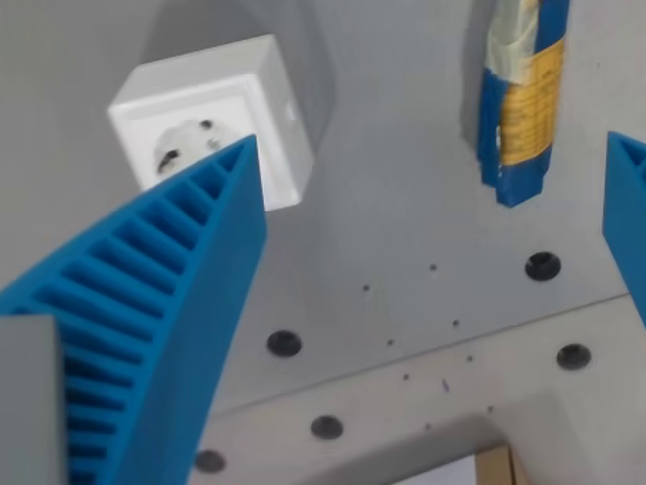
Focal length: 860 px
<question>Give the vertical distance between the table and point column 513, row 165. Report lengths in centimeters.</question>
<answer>3.5 centimeters</answer>
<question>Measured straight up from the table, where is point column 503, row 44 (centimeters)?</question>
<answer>3.0 centimeters</answer>
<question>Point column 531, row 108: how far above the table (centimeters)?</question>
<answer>3.3 centimeters</answer>
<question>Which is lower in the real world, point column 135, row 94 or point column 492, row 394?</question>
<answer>Point column 492, row 394</answer>
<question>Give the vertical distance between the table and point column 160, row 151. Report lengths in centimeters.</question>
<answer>4.3 centimeters</answer>
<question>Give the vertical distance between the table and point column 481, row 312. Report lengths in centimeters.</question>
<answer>0.0 centimeters</answer>
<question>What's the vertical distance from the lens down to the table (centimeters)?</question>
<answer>36.5 centimeters</answer>
